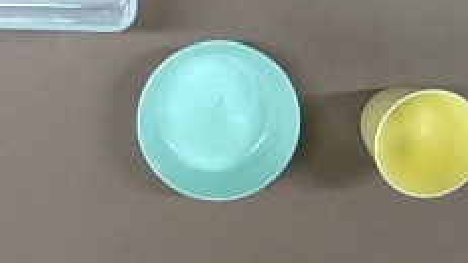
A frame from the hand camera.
Relative to the cup, is the camera's pointing error a rightward one? -> No
In the picture, is moving to the cup from the centre a move away from or towards the left edge? -> Away from
